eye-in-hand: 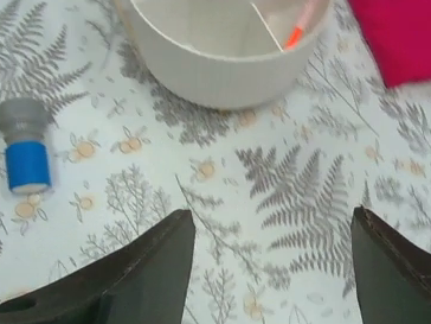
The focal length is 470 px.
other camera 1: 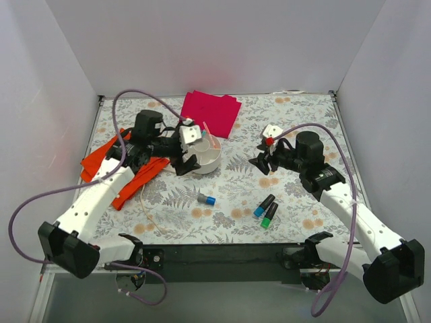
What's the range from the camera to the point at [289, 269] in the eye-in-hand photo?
348 mm.
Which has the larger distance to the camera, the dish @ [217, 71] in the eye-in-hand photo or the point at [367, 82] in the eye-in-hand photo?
The point at [367, 82] in the eye-in-hand photo.
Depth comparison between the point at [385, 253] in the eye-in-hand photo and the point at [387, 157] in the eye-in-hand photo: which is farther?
The point at [387, 157] in the eye-in-hand photo.
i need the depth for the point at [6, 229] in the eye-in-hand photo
350 mm.
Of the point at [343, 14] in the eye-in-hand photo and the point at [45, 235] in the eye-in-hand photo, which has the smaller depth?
The point at [45, 235] in the eye-in-hand photo.
